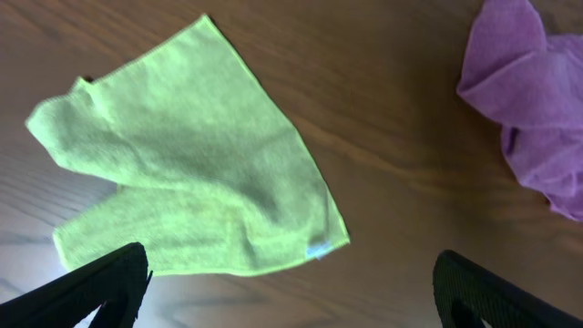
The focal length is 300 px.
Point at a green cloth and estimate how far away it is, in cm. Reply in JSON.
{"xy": [175, 128], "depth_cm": 31.3}
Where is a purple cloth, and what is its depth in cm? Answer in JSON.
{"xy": [521, 83], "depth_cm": 32.8}
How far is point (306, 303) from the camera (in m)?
0.333
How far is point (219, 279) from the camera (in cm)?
31.8
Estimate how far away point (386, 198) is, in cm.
35.0
